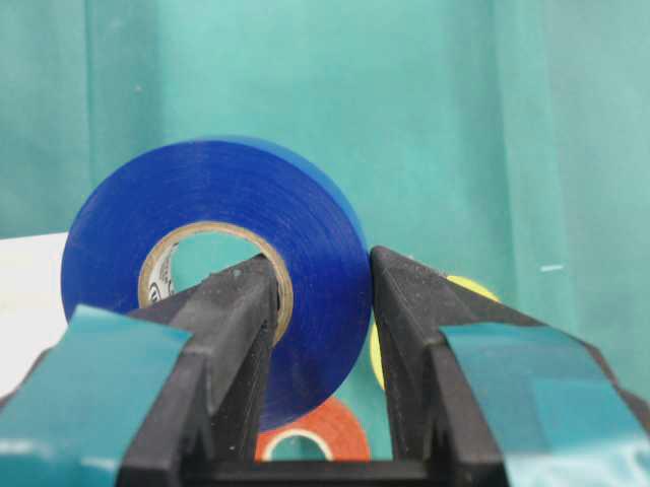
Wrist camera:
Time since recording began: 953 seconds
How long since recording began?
It has been 953 seconds since recording began.
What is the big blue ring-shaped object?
It looks like a roll of blue tape.
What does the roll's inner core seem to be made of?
The inner core seems to be made of cardboard.
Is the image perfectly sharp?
No, the image is somewhat soft and grainy.
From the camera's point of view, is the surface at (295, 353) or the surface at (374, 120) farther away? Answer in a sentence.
Comparing how far the surface at (374, 120) and the surface at (295, 353) are from the camera, the farther is the surface at (374, 120).
